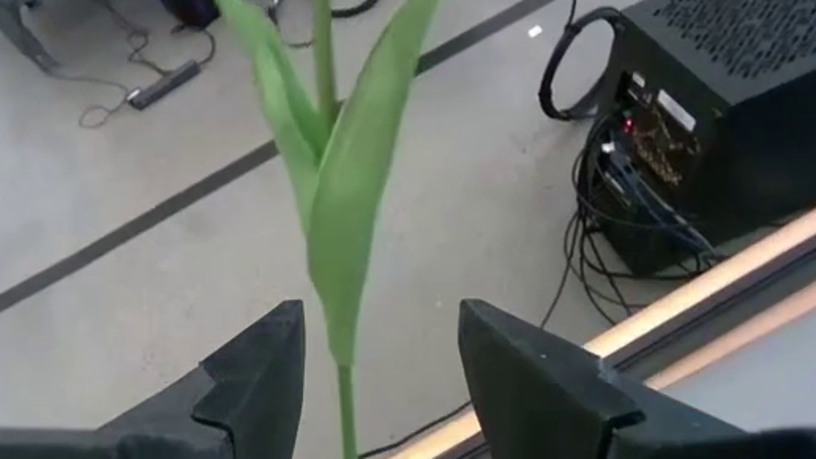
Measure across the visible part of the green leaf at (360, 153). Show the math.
Physical size ≈ 1.5 cm
Edges: (328, 146), (390, 161)
Size in the image = √((390 - 328)² + (161 - 146)²) = 64 px
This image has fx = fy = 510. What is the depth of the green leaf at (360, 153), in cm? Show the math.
Depth = focal length × physical size / size in the image = 510 × 1.5 / 64 = 12.0 cm
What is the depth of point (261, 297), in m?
1.377
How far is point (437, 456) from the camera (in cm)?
29.1
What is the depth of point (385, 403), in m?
1.151
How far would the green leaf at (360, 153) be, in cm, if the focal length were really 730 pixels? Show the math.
Depth = focal length × physical size / size in the image = 730 × 1.5 / 64 = 17.1 cm
